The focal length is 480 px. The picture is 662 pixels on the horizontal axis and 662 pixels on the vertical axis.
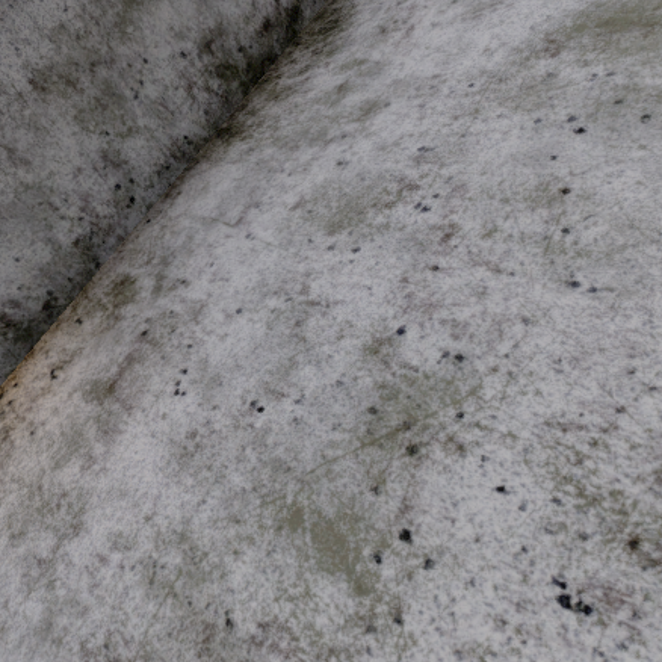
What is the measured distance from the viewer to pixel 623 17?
1.34 m

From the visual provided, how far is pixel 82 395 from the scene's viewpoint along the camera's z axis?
1519 mm

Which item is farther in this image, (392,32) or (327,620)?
(392,32)

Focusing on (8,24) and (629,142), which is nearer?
(629,142)

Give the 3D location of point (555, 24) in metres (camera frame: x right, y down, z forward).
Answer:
(0.68, -0.91, 1.47)

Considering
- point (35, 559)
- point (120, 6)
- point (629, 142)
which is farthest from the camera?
point (120, 6)

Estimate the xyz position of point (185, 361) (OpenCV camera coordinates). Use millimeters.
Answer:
(-407, 91, 1373)

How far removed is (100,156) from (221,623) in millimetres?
1715

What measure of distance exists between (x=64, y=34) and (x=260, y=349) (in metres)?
1.38

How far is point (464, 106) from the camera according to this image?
145cm

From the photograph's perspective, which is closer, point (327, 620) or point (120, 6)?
point (327, 620)

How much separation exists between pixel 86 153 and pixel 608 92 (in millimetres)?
1725

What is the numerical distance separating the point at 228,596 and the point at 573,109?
1.37m

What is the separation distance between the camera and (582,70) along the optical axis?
1.30 metres

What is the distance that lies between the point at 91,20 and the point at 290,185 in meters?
0.94

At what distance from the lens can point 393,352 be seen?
1.05 meters

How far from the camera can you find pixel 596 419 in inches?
30.4

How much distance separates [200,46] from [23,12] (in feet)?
2.16

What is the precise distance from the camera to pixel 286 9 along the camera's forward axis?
2.37 m

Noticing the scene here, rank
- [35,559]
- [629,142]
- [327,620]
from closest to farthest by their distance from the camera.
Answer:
[327,620] → [629,142] → [35,559]

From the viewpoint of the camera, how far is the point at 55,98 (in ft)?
5.77

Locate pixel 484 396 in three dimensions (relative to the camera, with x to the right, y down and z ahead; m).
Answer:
(0.29, 0.12, 0.89)

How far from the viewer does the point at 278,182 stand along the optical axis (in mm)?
1709
